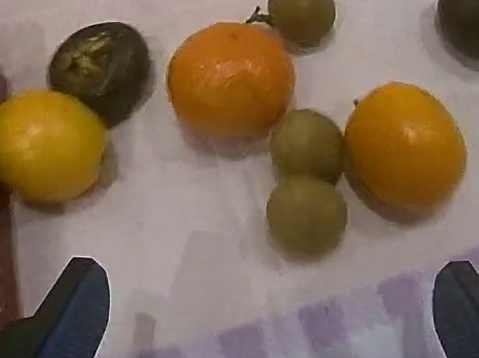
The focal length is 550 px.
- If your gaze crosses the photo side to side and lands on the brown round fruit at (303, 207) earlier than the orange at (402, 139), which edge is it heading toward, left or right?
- Right.
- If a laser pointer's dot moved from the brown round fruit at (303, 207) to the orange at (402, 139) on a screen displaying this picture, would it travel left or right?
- Right.
